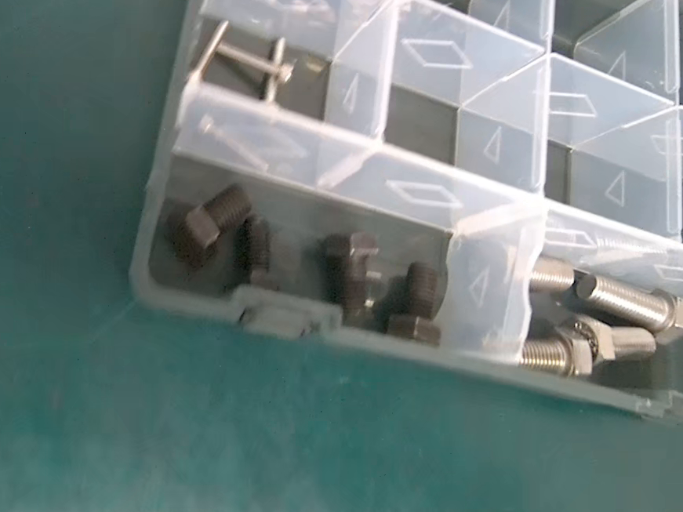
Let me know the depth of the spot at pixel (20, 312).
7.1 in
Assess if the spot at pixel (279, 77) is at a larger distance from the camera than the spot at pixel (197, 141).
Yes
Compared with the spot at pixel (175, 415), is the spot at pixel (528, 54) farther from the camera?
Yes
Report the depth value at the spot at pixel (312, 290).
9.3 in
Let me know the depth of the spot at pixel (345, 270).
9.1 in
What is the direct line distance between the spot at pixel (528, 54) and the spot at pixel (197, 141)?
5.6 in
How far are the spot at pixel (345, 270) and the spot at pixel (175, 415) from each other?
3.6 in
